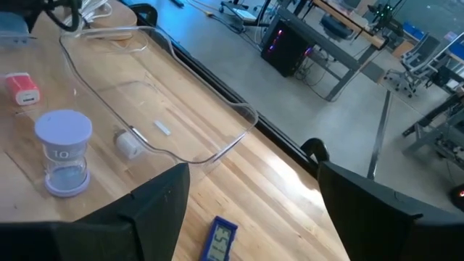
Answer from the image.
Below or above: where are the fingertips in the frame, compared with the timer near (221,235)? Above.
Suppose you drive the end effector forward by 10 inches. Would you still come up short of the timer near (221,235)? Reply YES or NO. NO.
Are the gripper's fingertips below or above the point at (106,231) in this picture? Above.
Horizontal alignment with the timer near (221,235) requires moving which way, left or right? left
